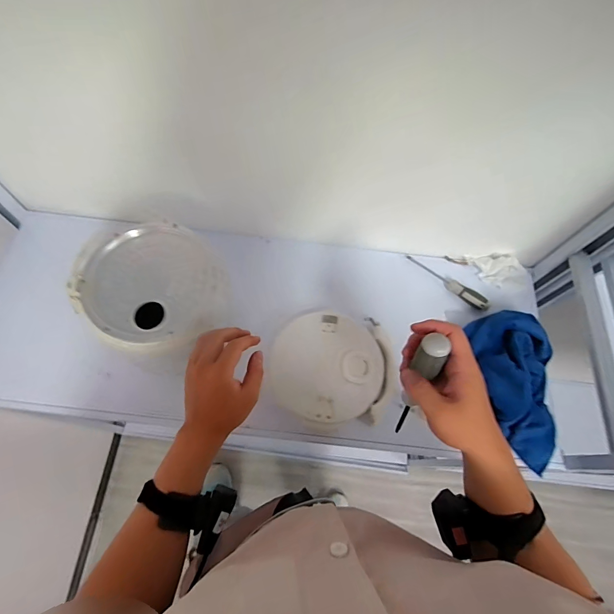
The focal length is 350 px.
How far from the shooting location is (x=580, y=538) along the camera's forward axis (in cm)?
149.3

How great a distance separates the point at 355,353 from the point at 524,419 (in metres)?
0.30

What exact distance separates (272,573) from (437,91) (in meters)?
0.82

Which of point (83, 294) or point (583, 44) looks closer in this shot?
point (83, 294)

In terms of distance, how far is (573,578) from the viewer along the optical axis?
37.0cm

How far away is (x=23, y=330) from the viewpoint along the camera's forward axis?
745mm

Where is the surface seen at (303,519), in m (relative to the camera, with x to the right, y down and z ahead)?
(-0.004, 0.216, 0.345)

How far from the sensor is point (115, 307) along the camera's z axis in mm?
466

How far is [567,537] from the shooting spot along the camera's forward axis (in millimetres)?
1500

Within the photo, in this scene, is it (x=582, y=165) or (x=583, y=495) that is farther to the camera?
(x=583, y=495)

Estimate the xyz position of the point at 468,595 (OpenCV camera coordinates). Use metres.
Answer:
(0.116, 0.209, 0.248)

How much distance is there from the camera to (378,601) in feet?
0.74

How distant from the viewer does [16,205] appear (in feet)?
2.35

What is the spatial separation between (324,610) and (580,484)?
6.035 feet

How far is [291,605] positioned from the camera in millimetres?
230

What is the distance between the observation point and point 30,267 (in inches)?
30.33

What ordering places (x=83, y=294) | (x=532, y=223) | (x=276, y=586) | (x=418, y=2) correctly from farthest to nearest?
1. (x=532, y=223)
2. (x=418, y=2)
3. (x=83, y=294)
4. (x=276, y=586)

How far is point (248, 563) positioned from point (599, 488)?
6.071 feet

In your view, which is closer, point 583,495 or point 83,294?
point 83,294

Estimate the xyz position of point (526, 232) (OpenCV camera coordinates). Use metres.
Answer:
(0.453, -0.151, 0.752)

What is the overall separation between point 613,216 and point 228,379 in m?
0.72

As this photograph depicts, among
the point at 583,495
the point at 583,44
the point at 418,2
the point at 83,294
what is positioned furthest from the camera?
the point at 583,495

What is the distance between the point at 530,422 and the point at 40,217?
3.581ft
